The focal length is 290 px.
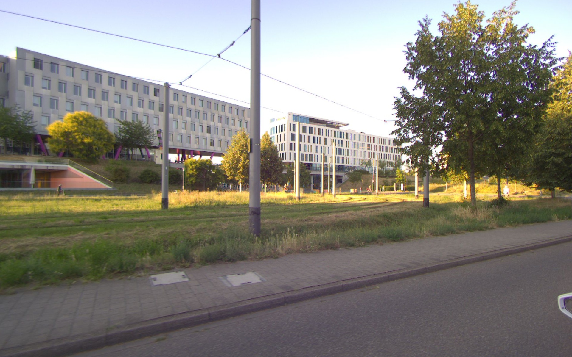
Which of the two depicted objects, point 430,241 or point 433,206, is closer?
point 430,241

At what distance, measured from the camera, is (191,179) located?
178 feet

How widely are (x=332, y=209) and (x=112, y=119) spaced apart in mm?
74331

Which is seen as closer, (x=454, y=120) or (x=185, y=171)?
(x=454, y=120)

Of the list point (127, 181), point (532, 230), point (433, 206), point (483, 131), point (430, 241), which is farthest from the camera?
point (127, 181)

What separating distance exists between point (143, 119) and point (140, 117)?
45.1ft

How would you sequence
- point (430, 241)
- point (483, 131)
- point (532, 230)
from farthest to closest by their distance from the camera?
point (483, 131)
point (532, 230)
point (430, 241)

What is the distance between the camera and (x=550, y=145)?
21993mm

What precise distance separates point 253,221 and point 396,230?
155 inches

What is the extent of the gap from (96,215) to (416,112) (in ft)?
41.9

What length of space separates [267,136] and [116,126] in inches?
1751

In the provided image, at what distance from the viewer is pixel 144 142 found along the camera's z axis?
211ft

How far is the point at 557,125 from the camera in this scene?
21139mm

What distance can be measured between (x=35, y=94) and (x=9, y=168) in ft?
64.2

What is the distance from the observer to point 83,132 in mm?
53888

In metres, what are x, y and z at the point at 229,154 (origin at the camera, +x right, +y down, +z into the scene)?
(-8.56, -3.61, 42.51)

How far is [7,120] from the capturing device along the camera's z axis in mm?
49718

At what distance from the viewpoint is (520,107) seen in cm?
1020

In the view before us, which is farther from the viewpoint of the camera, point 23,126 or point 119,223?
point 23,126

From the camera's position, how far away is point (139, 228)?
7.70 m

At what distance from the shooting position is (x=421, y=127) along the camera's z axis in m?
13.5

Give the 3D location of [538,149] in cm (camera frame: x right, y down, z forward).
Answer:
(1910, -232, 2240)

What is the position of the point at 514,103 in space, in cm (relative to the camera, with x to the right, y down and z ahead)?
(770, -252, 998)
